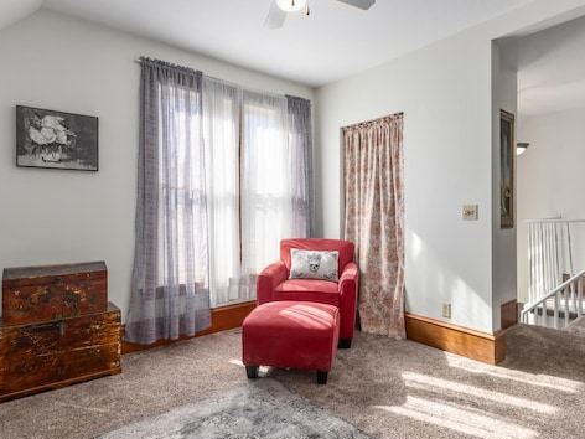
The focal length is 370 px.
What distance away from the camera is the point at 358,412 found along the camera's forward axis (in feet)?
6.75

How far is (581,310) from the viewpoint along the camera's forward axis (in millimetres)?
3744

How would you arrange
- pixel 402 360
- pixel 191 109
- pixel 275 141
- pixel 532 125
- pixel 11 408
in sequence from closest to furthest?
pixel 11 408 → pixel 402 360 → pixel 191 109 → pixel 275 141 → pixel 532 125

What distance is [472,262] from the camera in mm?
2880

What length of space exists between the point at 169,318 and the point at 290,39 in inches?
102

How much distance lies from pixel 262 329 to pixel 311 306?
1.50ft

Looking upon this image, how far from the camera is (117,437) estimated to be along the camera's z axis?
187 centimetres

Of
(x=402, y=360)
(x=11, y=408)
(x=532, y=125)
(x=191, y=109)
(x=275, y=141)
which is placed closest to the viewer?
(x=11, y=408)

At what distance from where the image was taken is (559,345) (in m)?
2.98

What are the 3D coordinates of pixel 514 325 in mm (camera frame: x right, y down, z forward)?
(2134, 1016, 3418)

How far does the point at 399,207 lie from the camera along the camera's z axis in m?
3.49

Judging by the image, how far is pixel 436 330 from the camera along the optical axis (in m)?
3.10

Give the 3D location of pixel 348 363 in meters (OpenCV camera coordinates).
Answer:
(0.43, 1.10, 2.77)

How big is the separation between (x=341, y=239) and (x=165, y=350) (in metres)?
2.03

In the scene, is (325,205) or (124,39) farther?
(325,205)

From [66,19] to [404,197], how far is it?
309 centimetres

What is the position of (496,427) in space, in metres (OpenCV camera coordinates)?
(1.08, 1.09, 1.88)

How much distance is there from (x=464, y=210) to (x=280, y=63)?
2.23 meters

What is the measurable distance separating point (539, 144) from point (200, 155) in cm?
502

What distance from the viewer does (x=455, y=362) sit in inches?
109

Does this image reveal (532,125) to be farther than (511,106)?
Yes

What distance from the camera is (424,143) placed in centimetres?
324

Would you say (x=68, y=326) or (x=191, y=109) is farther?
(x=191, y=109)
